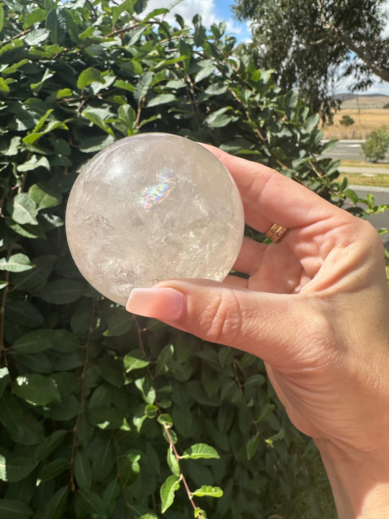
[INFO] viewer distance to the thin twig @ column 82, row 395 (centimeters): 38
